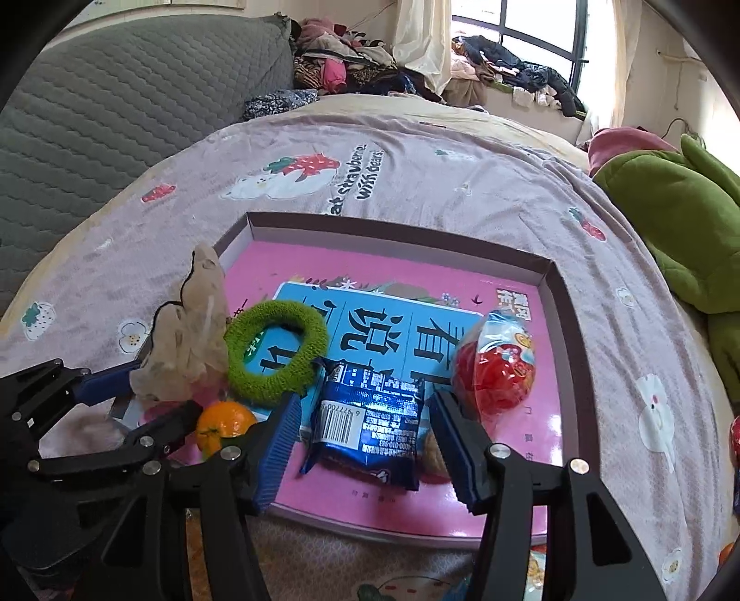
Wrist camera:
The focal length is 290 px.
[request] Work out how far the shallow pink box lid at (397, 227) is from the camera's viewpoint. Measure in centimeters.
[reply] roughly 23.6 cm
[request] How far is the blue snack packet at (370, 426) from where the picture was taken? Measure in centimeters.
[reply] roughly 13.3 cm
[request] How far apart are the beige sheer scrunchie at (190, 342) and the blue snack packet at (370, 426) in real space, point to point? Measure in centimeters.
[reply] roughly 10.2 cm
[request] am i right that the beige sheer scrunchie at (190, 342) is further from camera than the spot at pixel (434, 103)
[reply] no
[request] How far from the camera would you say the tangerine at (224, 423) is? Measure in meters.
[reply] roughly 0.124 m
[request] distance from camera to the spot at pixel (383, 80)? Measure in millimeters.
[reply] roughly 1189 mm
